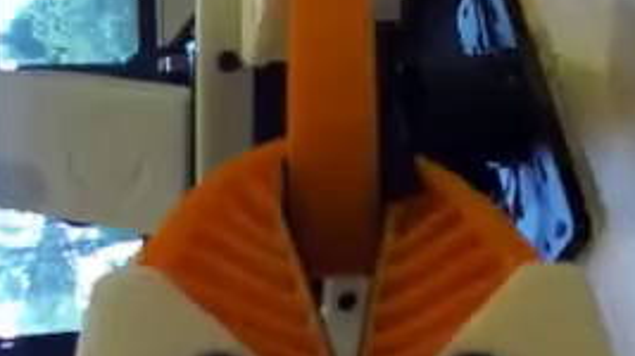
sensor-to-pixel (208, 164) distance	29.7 centimeters
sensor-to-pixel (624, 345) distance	40.8 centimeters
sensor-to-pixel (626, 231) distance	40.1 centimeters
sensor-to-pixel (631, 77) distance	38.9 centimeters
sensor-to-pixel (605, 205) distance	42.0 centimeters
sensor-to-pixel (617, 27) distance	39.9 centimeters
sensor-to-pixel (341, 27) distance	16.4 centimeters
